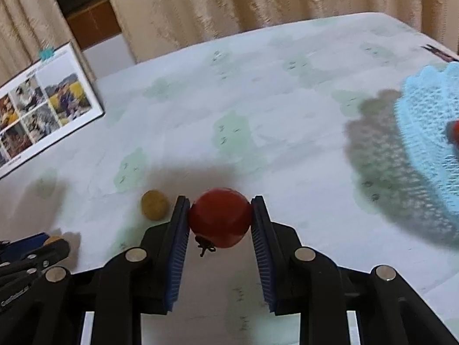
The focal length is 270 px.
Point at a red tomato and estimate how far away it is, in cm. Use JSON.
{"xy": [220, 216], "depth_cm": 10.9}
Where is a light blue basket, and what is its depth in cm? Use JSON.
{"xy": [435, 95], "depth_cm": 19.9}
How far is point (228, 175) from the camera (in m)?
0.250
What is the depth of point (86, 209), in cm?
26.6
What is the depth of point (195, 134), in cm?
31.4
